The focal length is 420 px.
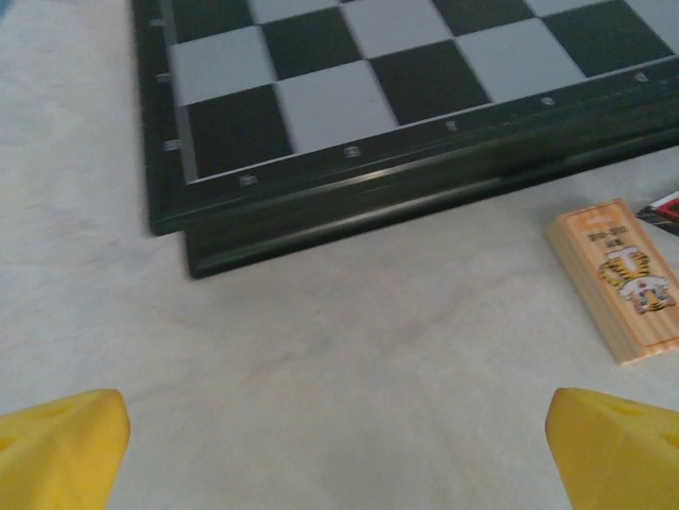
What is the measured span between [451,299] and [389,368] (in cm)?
3.8

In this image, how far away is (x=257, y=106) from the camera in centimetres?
16.9

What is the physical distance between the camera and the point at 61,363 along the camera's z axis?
6.64 inches

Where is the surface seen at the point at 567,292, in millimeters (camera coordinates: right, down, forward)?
(95, 15, 168)

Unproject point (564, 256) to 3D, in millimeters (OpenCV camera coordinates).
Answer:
(95, 0, 170)

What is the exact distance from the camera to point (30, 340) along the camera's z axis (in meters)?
0.17

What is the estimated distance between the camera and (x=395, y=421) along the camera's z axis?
0.15 meters

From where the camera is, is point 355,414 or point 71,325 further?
point 71,325

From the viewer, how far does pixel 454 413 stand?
0.15 m

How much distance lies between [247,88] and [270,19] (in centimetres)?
4.5

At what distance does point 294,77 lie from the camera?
6.88 inches

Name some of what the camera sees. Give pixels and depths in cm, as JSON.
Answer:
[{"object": "small wooden block", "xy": [615, 281], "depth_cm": 15.4}, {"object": "checkered board", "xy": [371, 97], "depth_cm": 16.6}]

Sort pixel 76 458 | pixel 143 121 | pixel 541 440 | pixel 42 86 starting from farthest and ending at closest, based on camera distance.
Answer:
pixel 42 86 → pixel 143 121 → pixel 541 440 → pixel 76 458

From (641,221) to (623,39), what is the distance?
7.6 cm

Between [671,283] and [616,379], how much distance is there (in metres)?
0.04

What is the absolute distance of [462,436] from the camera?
0.484 ft

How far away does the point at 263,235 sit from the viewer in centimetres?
17.4

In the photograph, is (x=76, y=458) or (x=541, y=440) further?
(x=541, y=440)
